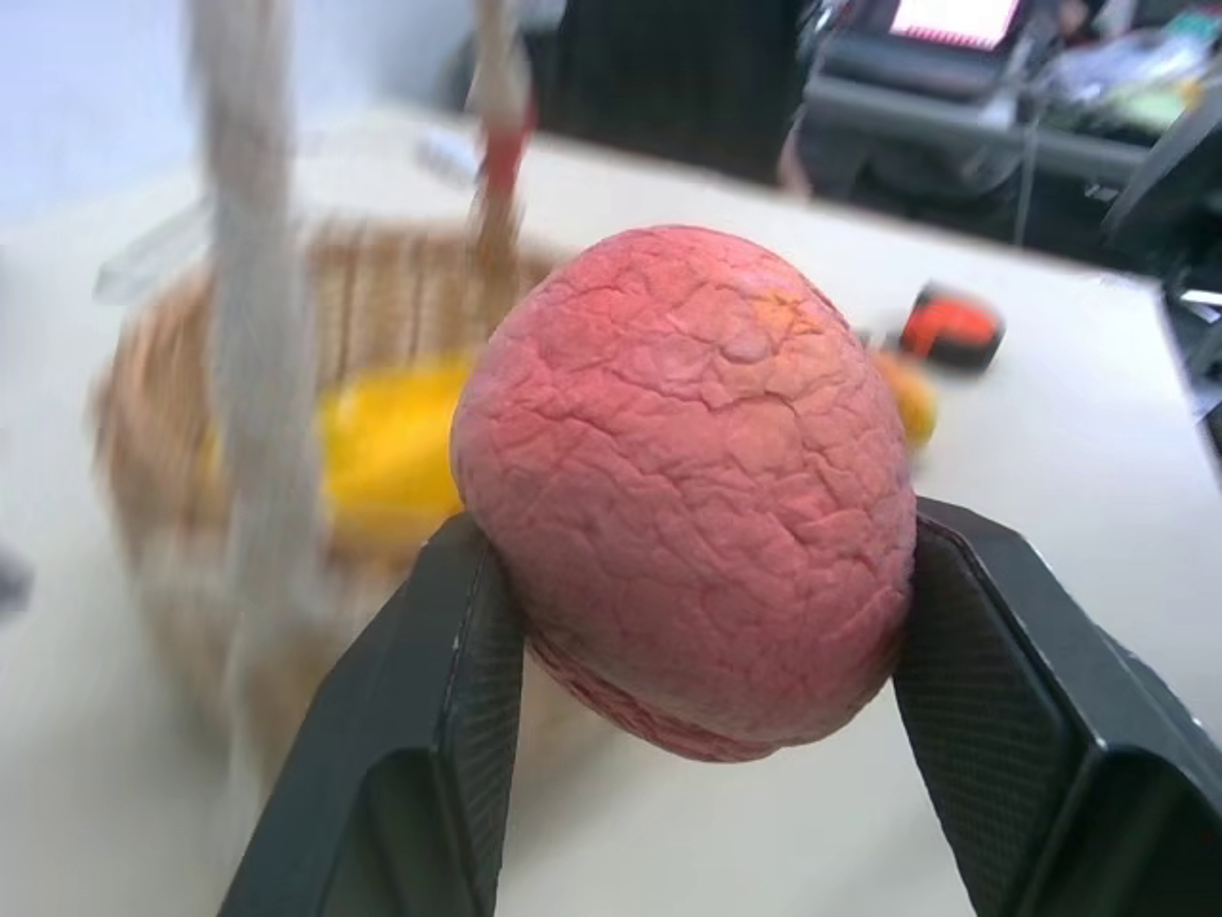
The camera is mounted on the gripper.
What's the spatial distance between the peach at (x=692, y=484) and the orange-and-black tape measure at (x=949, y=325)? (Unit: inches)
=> 20
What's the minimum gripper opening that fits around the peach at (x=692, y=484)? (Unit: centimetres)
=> 5
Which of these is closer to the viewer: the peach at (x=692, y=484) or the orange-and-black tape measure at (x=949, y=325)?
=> peach
